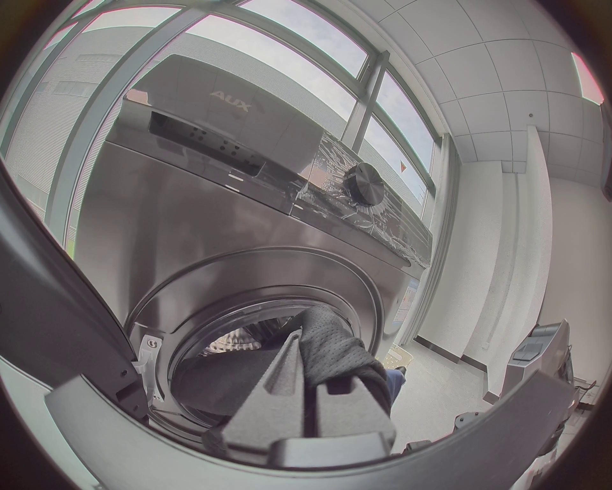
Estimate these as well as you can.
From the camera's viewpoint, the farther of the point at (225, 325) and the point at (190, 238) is the point at (225, 325).
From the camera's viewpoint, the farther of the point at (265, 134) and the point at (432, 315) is the point at (432, 315).
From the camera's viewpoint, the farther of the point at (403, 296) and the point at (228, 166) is the point at (403, 296).
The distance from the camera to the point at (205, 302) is 6.2 in.
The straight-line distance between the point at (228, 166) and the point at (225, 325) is 6.5 in.
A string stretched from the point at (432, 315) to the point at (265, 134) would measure 100.7 in.
